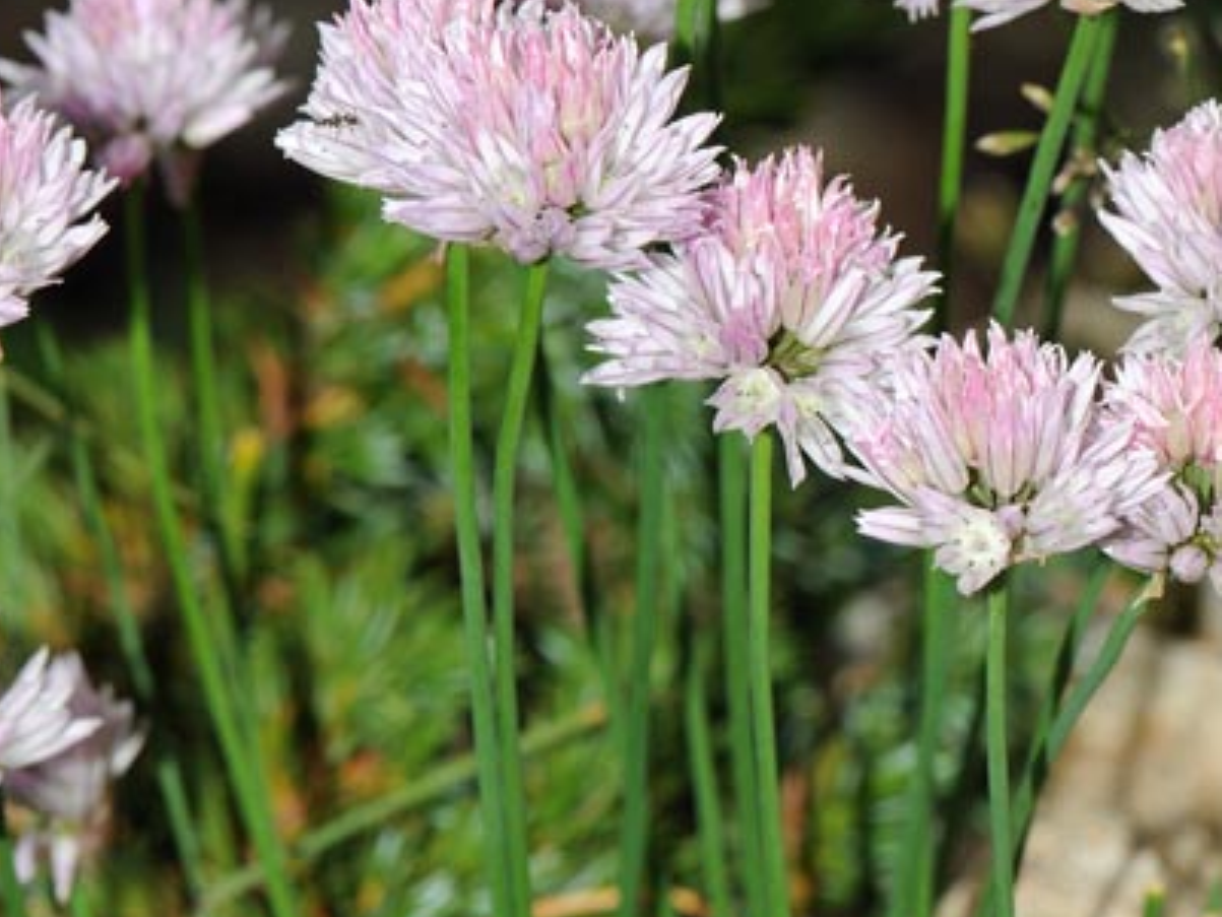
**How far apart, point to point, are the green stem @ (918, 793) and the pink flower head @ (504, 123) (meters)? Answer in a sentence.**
The straight-line distance between the green stem @ (918, 793) and the pink flower head @ (504, 123) is 0.123 metres.

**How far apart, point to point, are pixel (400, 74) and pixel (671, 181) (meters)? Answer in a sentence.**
The straight-line distance between pixel (400, 74) and pixel (671, 181) is 0.030 metres.

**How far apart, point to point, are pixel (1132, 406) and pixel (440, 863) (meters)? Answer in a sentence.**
The straight-line distance between pixel (1132, 406) and pixel (440, 863) is 0.217 metres.

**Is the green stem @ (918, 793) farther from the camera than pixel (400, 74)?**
Yes

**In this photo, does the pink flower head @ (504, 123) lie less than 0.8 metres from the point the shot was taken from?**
Yes

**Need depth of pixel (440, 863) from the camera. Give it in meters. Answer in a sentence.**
The distance between the lens and pixel (440, 863) is 0.568 metres.

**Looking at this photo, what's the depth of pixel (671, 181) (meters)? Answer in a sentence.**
Looking through the camera, pixel (671, 181) is about 0.367 metres away.

